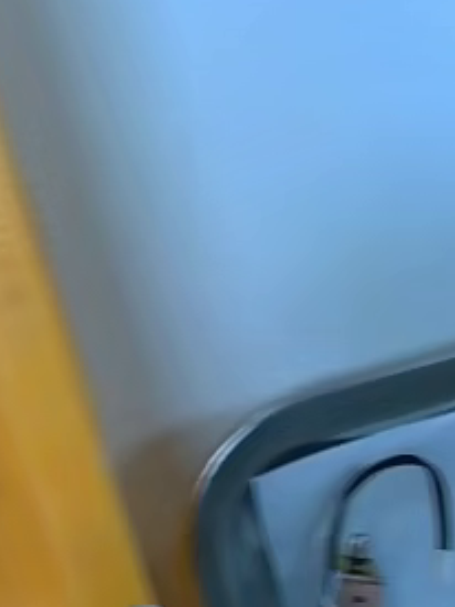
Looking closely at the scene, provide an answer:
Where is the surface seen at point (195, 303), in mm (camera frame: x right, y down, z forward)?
(-9, 0, 243)

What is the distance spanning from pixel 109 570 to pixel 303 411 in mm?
67

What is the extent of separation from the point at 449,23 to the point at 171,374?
0.398ft

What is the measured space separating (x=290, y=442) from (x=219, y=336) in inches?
1.60

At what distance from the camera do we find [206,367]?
24.5 centimetres

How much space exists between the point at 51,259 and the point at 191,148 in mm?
48

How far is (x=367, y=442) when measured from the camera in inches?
9.83

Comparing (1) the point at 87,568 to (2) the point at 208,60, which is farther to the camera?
(2) the point at 208,60

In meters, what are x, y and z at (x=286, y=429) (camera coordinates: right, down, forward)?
(0.014, 0.032, 0.218)

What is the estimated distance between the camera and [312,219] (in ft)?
0.805

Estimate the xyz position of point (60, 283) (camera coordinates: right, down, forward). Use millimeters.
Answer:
(-46, -5, 237)

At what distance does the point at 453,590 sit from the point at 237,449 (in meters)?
0.092

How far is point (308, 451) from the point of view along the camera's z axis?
0.248 m

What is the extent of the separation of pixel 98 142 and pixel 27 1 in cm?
4.1

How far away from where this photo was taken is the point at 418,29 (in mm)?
245

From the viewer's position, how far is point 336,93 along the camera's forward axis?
9.59 inches

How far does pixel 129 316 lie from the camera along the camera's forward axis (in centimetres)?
24.0

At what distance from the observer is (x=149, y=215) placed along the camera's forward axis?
23.9 centimetres

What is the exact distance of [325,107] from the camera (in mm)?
243

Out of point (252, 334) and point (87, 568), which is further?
point (252, 334)
